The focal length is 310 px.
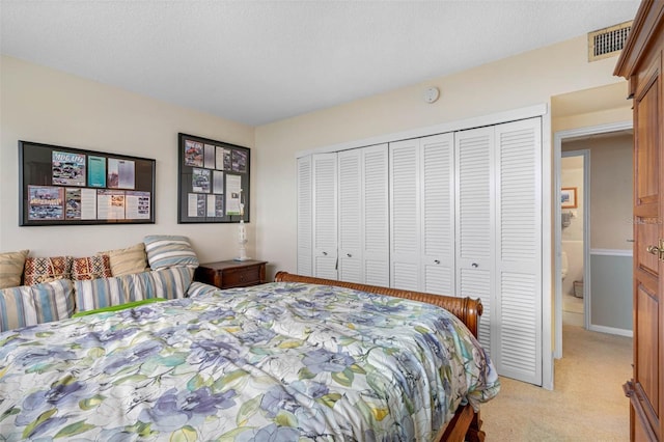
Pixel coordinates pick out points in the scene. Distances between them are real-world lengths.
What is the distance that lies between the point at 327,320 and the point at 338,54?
2047 mm

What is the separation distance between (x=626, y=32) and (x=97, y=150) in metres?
4.28

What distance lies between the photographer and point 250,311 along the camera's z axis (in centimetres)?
160

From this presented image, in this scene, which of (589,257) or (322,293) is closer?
(322,293)

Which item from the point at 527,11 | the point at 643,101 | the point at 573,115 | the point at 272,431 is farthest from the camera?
the point at 573,115

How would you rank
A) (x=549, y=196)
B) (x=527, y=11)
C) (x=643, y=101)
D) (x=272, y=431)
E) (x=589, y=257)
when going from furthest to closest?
1. (x=589, y=257)
2. (x=549, y=196)
3. (x=527, y=11)
4. (x=643, y=101)
5. (x=272, y=431)

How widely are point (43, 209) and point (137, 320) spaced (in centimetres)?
183

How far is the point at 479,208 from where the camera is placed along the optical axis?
8.79ft

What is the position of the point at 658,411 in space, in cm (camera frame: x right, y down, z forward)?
(118, 69, 113)

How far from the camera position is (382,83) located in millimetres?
3021

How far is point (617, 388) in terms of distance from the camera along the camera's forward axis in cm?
240

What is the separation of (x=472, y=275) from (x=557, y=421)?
1.11 metres

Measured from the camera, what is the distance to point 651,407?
4.02ft

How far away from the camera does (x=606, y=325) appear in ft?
11.7

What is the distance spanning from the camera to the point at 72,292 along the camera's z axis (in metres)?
2.34

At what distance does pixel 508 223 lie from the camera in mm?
2557

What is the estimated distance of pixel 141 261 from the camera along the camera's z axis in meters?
2.96

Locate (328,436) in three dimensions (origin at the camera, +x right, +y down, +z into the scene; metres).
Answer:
(-0.01, 0.52, 0.75)

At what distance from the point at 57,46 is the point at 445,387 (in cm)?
335

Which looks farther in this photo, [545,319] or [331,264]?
[331,264]

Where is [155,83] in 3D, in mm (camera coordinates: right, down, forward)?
(-1671, -1299, 2945)

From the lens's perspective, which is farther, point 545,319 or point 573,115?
point 573,115

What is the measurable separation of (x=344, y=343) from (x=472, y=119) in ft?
7.64
